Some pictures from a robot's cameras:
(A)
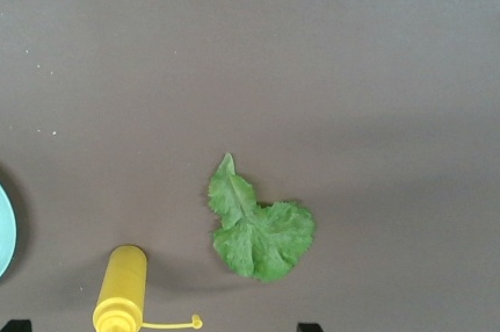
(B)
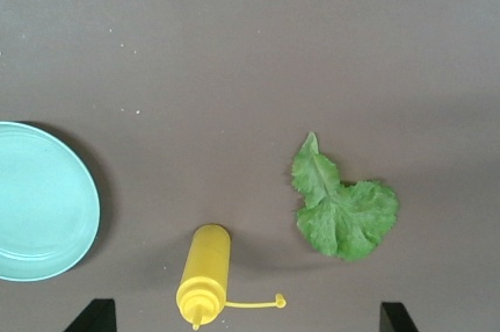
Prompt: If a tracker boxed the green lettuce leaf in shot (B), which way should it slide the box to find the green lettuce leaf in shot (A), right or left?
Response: Left

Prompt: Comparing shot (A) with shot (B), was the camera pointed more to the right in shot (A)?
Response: Yes

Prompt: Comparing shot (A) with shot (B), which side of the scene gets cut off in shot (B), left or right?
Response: Right

